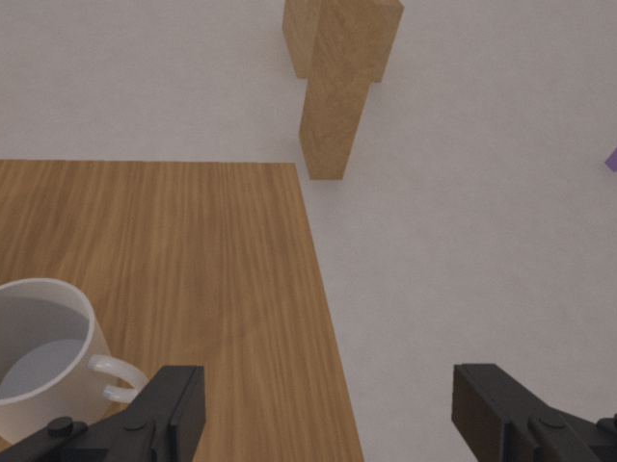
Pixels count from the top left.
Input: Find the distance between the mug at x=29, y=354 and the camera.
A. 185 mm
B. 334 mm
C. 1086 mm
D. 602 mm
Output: B
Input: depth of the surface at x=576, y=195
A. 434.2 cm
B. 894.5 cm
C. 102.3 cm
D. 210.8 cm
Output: D
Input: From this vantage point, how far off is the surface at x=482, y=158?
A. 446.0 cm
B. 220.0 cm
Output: B
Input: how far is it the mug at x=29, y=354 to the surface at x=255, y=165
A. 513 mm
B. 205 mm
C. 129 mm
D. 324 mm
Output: D
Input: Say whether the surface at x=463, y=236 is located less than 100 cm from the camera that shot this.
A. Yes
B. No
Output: B
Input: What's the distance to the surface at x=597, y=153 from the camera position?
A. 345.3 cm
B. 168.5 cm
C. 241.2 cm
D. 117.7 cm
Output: C
